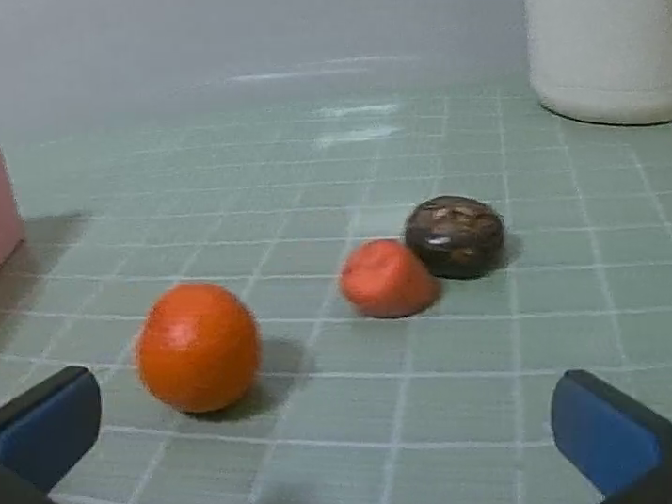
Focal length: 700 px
If the wrist camera rolled 180 degrees about its lens axis, on which side of the dark fruit at x=455, y=236 would the orange at x=198, y=348 appear, right or left? right
If a pan meant to centre the dark fruit at x=455, y=236 went the wrong way, which edge of the view would the dark fruit at x=455, y=236 drift toward, left or right? right
Imagine showing someone this image flipped left-to-right; which object would they see farther left, the reddish fruit at x=389, y=279 or the orange at x=198, y=348? the reddish fruit
